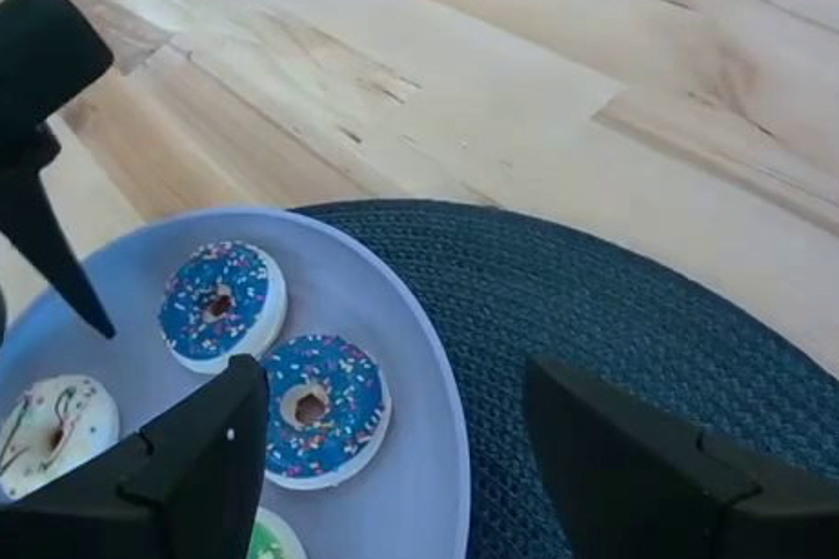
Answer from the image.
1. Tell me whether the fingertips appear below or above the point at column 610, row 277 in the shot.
The fingertips appear below the point at column 610, row 277 in the shot.
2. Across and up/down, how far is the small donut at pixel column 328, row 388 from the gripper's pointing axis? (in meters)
The sideways and vertical offset from the gripper's axis to the small donut at pixel column 328, row 388 is 0.014m to the left and 0.040m down.
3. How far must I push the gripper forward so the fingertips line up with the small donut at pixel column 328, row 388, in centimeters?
About 6.2cm along the axis.
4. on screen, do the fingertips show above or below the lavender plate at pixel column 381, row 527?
The fingertips appear above the lavender plate at pixel column 381, row 527 in the frame.
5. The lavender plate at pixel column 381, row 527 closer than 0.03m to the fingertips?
No
